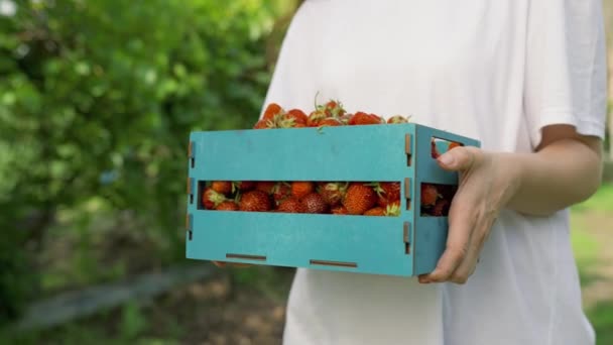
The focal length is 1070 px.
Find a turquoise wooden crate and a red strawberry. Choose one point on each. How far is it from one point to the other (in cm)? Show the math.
Turquoise wooden crate: pixel (320, 230), depth: about 121.0 cm
Red strawberry: pixel (384, 211), depth: about 119.3 cm
Difference across the image: about 7.5 cm
Depth difference = 121.0 - 119.3 = 1.7 cm
Total distance = sqrt(difference across the image^2 + depth difference^2) = sqrt(7.5^2 + 1.7^2) = 7.7 cm
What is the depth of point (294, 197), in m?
1.247
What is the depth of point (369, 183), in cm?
120.8
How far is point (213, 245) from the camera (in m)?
1.297
